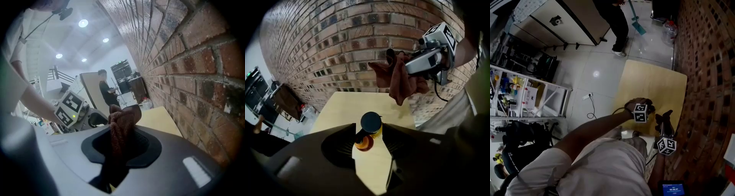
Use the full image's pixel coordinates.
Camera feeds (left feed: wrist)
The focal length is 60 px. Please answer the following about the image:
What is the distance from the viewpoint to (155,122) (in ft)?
1.162

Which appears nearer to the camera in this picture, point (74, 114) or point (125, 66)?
point (74, 114)

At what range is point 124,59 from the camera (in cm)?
474.9

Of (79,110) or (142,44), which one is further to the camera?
(142,44)

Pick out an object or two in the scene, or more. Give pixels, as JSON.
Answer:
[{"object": "brown cloth", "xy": [123, 118]}]

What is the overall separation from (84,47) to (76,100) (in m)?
5.768

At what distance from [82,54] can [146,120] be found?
6228 mm

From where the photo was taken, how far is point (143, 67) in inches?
36.54

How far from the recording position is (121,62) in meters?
4.942

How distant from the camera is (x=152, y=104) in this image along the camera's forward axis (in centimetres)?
144.4

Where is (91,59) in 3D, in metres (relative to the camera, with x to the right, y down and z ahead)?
(-3.029, -3.486, 4.712)

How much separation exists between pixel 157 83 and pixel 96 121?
1.834 feet

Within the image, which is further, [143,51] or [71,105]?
[143,51]

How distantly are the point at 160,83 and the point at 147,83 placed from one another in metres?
1.011

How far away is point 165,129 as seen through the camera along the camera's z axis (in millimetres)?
264

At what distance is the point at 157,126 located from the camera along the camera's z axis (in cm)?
31.5

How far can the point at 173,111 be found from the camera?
272mm

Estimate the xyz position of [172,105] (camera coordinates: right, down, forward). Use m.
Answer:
(0.296, 0.058, 0.278)
